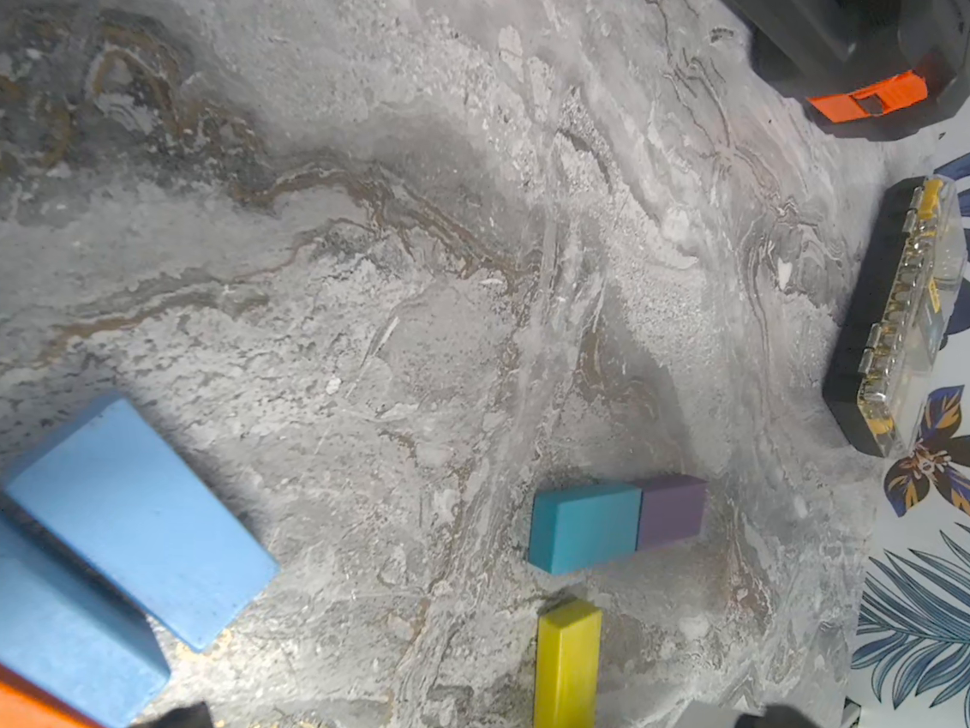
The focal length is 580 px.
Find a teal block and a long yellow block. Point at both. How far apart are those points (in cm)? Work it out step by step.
Teal block: at (586, 520), depth ~ 24.7 cm
Long yellow block: at (569, 628), depth ~ 25.1 cm
Gap in the image plane ~ 4.5 cm
Depth gap = 25.1 - 24.7 = 0.4 cm
Distance = sqrt(gap in the image plane**2 + depth gap**2) = sqrt(4.5**2 + 0.4**2) = 4.5 cm
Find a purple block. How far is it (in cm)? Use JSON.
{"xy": [672, 496], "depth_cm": 29.0}
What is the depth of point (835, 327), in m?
0.443
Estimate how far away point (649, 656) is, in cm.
32.8
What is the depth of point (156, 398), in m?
0.147
